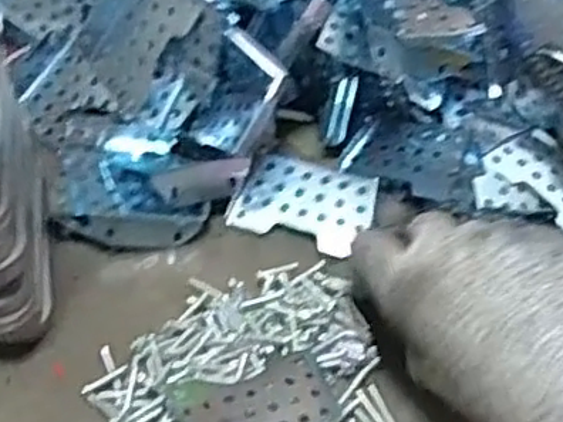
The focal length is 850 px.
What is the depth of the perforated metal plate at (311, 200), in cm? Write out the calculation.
Edge pixels: (240, 187), (372, 223)
Actual span ≈ 7.1 cm
Span in the image = √((372 − 240)² + (223 − 187)²) = 137 px
Distance = focal length × actual span / span in the image = 850 × 7.1 / 137 = 44.1 cm
